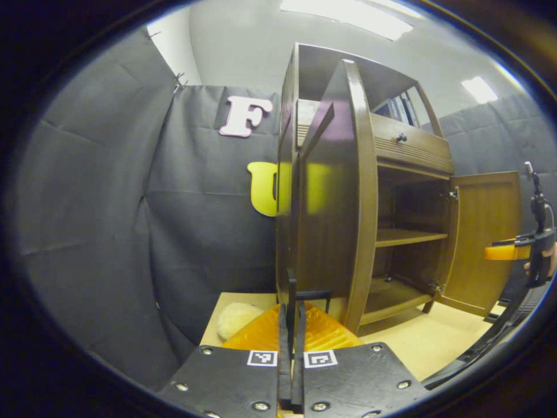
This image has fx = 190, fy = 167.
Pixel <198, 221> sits 30.4 in from the camera.
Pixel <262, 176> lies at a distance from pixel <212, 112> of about 20.0 in.
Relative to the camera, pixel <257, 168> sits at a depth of 31.4 in.
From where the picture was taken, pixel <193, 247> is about 30.0 in away.
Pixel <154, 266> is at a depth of 28.2 in.
